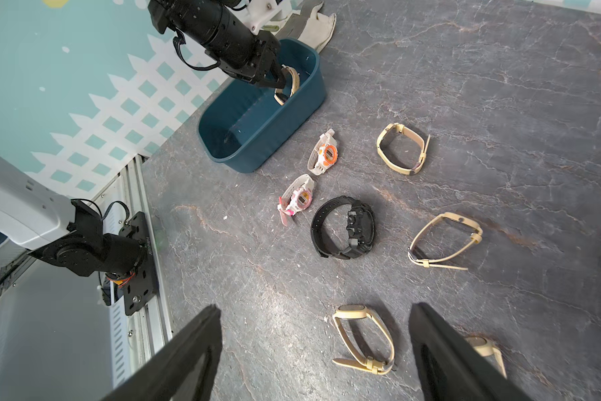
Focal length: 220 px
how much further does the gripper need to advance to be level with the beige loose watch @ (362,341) Roughly 9.3 centimetres
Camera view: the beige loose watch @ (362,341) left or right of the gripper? Right
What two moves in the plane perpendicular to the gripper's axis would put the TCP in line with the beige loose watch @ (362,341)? Right: 5.3 centimetres; down: 15.9 centimetres
